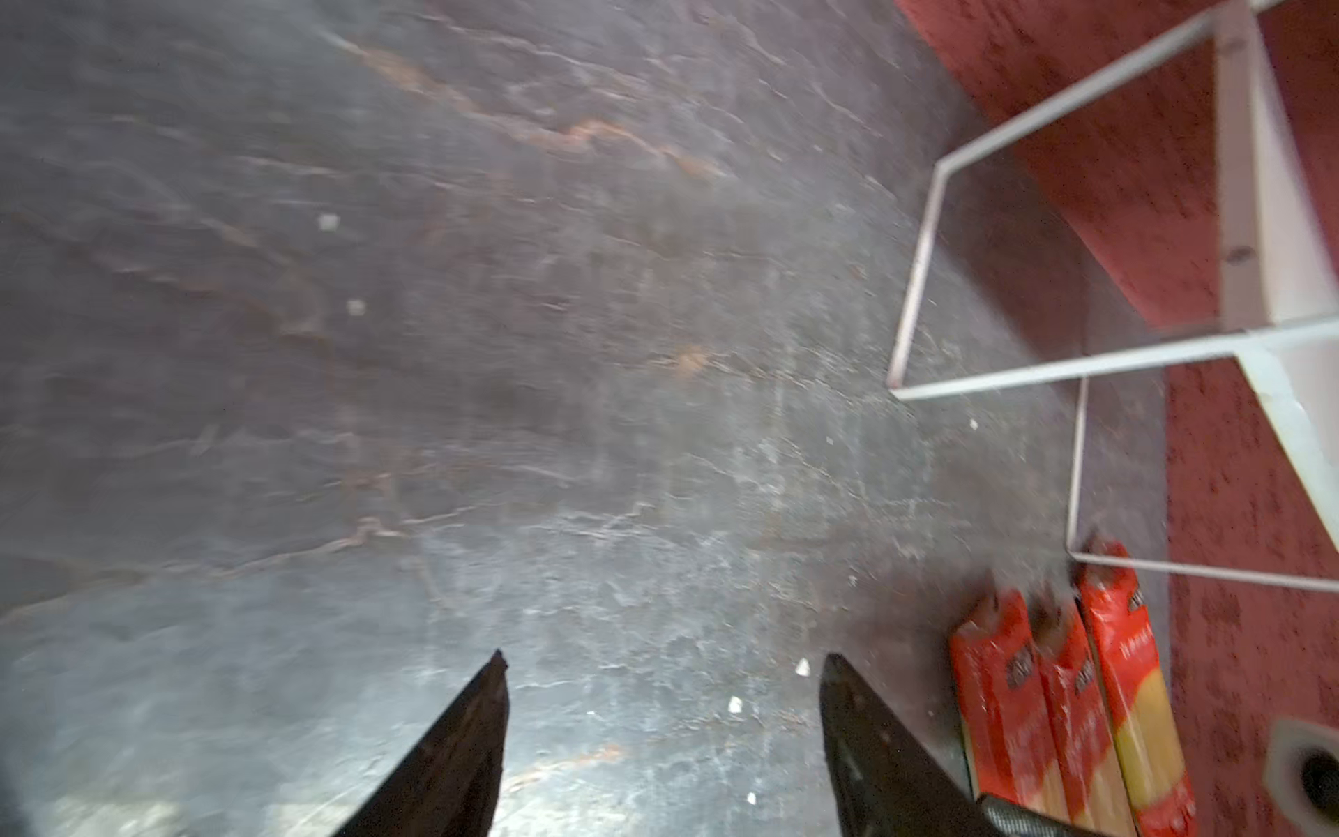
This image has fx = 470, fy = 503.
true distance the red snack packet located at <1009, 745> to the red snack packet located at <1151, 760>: 278 mm
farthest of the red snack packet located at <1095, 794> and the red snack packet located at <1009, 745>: The red snack packet located at <1095, 794>
